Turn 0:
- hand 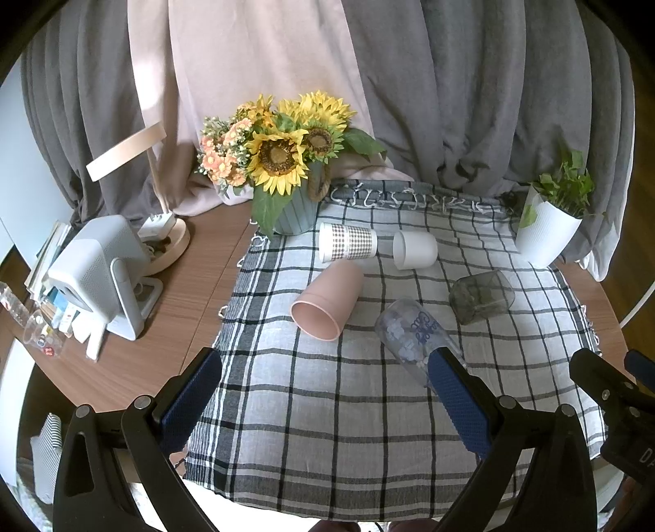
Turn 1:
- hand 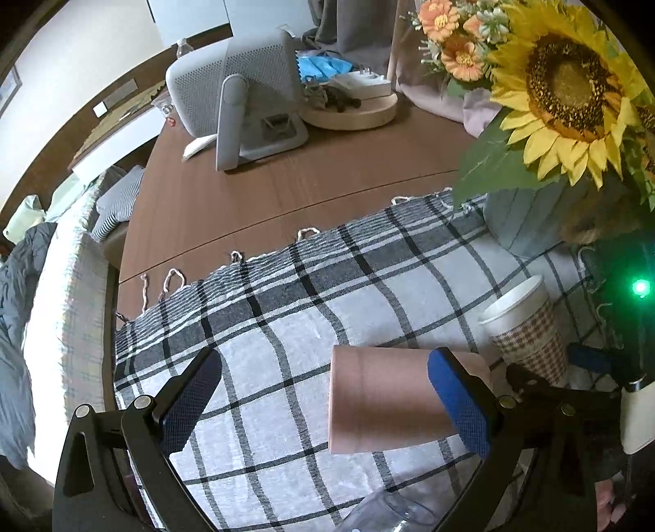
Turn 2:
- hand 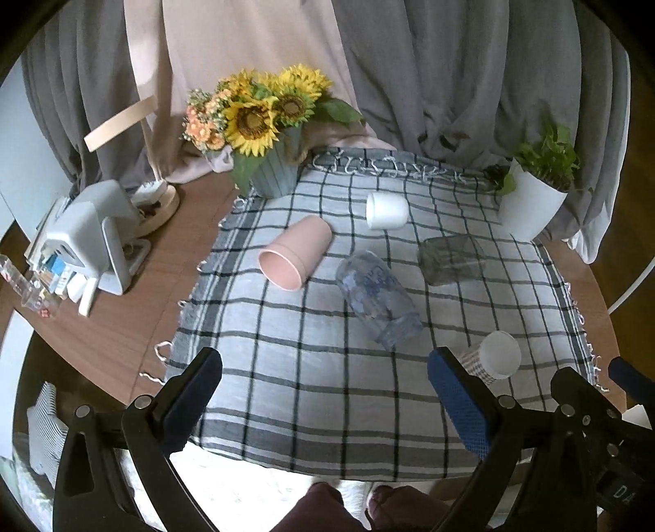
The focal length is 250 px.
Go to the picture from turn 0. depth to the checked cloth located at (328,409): 0.277 m
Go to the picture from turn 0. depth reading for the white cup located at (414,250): 0.381 m
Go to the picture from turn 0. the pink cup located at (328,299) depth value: 0.306 m
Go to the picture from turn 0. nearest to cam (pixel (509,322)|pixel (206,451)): pixel (206,451)
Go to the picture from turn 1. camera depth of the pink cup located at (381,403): 0.118 m
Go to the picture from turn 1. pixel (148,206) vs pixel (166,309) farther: pixel (148,206)
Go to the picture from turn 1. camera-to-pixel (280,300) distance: 0.223 m
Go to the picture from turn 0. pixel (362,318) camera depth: 0.364 m
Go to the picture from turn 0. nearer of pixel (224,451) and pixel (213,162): pixel (224,451)
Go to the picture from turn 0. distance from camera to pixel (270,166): 0.324 m
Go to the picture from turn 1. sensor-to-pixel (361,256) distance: 0.234 m
